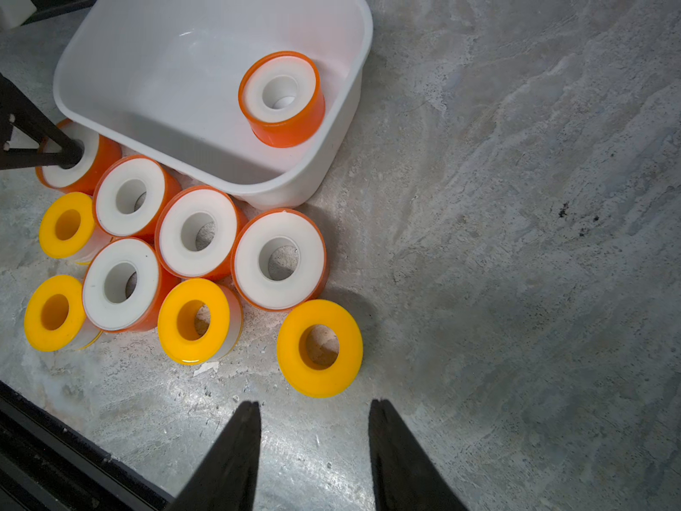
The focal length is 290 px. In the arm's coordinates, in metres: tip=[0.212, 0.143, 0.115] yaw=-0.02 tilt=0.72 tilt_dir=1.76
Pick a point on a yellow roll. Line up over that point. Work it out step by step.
Yellow roll: at (319, 348)
Where the gripper would land: (333, 375)
Gap right in the picture ≈ -0.012 m
Gap up in the picture ≈ 0.013 m
Picture right, in the arm's axes = (cos(yaw), sin(yaw)) = (cos(-0.02), sin(-0.02)) = (1.000, -0.020)
Picture up, in the arm's axes = (-sin(yaw), cos(yaw)) = (0.020, 1.000)
Move = gap right × picture right + gap up × picture up = -0.012 × (1.000, -0.020) + 0.013 × (0.020, 1.000) = (-0.012, 0.013) m
Target = tip + move = (0.212, 0.143) + (-0.012, 0.013) = (0.200, 0.156) m
Distance to move = √((-0.012)² + 0.013²) = 0.018 m
Lined up already (within 0.02 m)? 0.018 < 0.02, so yes
